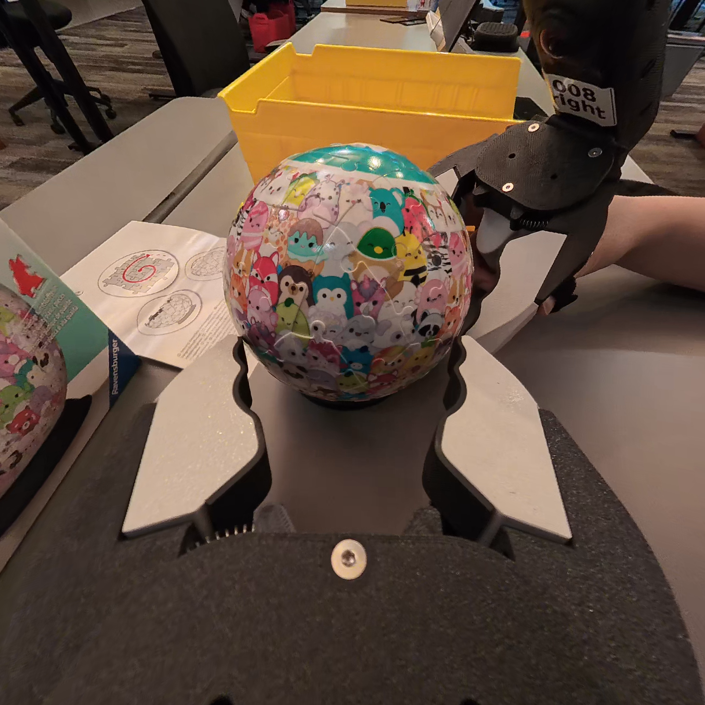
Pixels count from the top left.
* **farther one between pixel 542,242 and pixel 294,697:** pixel 542,242
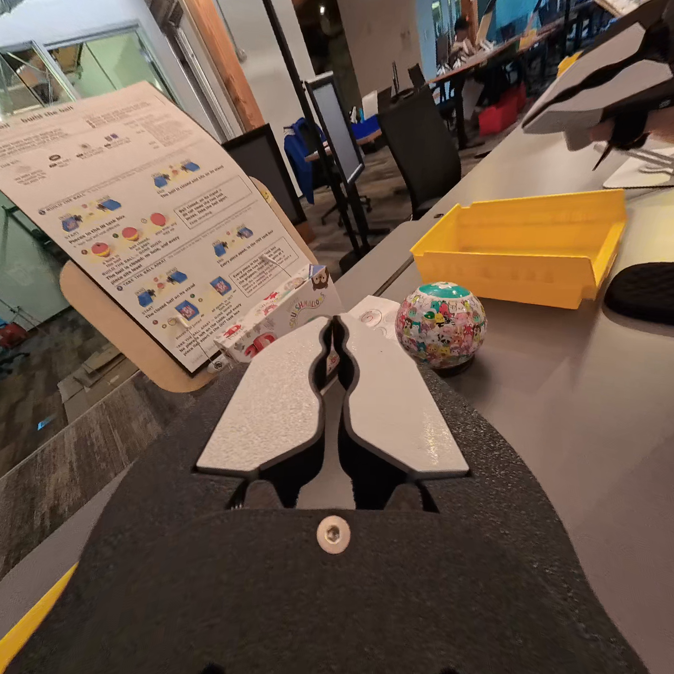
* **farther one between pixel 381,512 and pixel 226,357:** pixel 226,357
